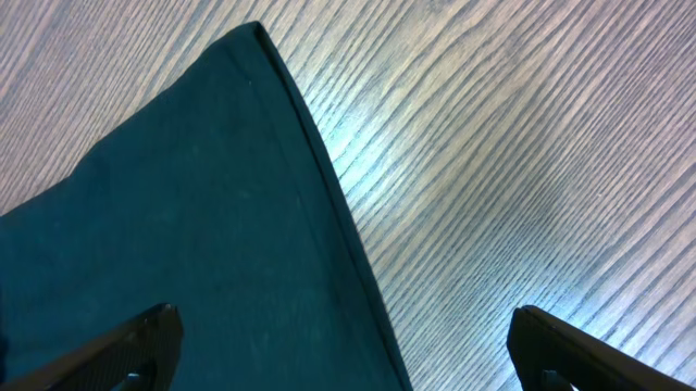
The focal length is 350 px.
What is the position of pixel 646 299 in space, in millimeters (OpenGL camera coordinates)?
(165, -58, -191)

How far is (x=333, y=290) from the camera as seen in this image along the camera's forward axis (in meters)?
0.213

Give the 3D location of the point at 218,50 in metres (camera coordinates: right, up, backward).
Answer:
(-0.079, 0.090, -0.219)

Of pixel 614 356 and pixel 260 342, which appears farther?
pixel 260 342

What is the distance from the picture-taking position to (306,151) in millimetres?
213

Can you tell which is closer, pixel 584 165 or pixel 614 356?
pixel 614 356

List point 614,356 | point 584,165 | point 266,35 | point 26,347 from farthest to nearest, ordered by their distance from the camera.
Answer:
point 26,347 > point 266,35 > point 584,165 > point 614,356

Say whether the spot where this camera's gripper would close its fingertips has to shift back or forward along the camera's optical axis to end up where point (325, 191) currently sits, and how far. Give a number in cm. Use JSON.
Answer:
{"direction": "forward", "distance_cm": 11.8}

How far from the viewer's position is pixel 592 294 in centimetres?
19.5

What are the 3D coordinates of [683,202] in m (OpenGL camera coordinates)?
(0.181, -0.005, -0.186)

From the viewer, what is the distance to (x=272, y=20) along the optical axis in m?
0.215

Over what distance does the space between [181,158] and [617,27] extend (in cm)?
26.0

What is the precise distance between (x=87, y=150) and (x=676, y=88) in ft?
1.167

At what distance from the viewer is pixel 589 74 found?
0.623ft

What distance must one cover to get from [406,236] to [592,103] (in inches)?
4.91

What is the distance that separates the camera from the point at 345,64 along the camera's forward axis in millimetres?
209

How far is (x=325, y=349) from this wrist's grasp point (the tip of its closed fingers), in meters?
0.135

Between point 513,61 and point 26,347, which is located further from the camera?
point 26,347

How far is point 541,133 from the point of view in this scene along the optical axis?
0.640 ft

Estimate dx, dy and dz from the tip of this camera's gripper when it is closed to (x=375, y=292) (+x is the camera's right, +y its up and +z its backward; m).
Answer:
(0.019, -0.025, -0.118)

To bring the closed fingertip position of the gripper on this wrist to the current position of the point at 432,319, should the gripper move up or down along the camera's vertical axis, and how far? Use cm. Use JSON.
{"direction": "down", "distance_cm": 4.0}

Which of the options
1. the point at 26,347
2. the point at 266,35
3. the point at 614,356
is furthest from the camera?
the point at 26,347

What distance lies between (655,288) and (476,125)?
0.430 feet

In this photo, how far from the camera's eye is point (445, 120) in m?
0.202

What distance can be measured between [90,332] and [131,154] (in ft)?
0.419

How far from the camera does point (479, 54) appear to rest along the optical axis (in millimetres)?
198

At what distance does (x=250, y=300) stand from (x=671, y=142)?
254 mm
